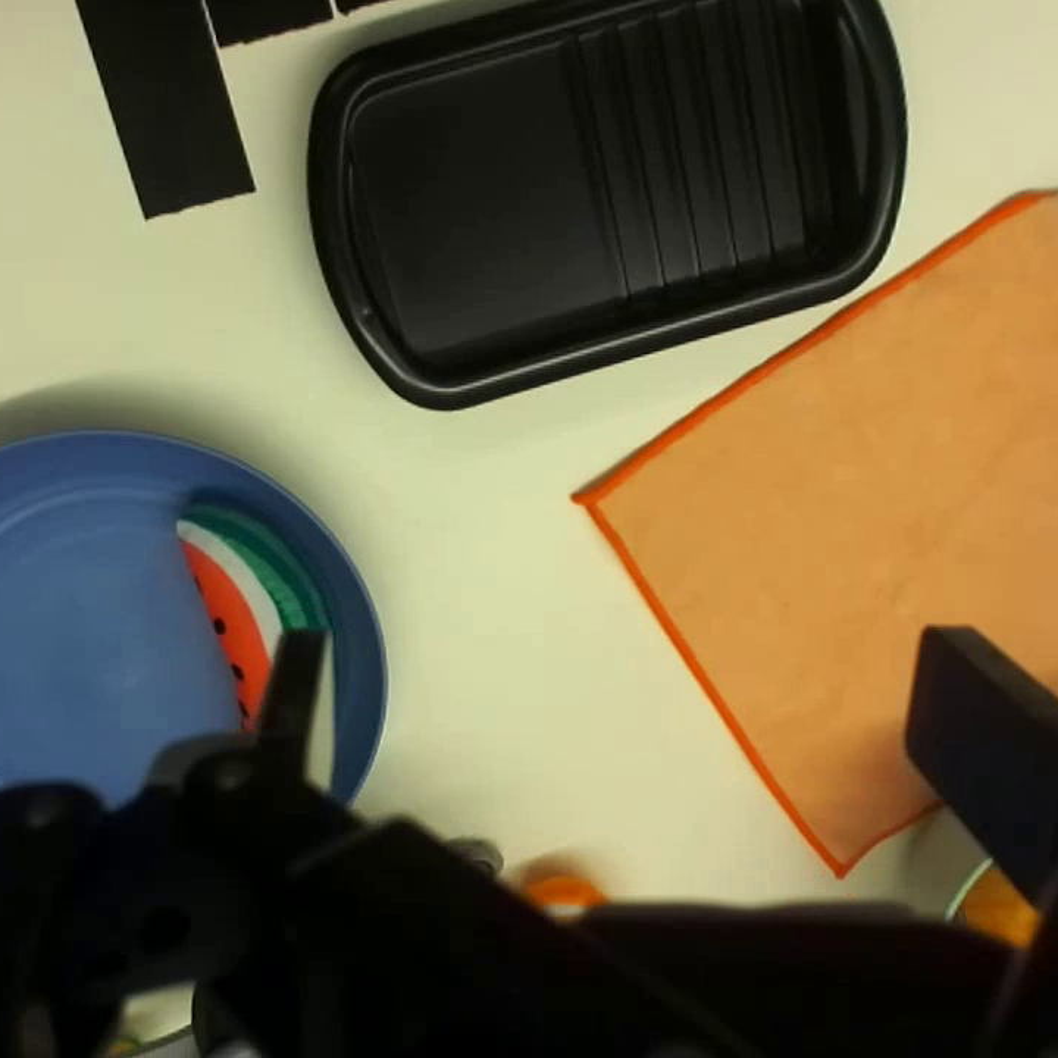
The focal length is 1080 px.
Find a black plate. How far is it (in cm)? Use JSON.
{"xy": [491, 206], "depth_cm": 47.8}
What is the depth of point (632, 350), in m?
0.481
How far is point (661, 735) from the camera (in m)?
0.574
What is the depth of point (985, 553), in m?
0.557
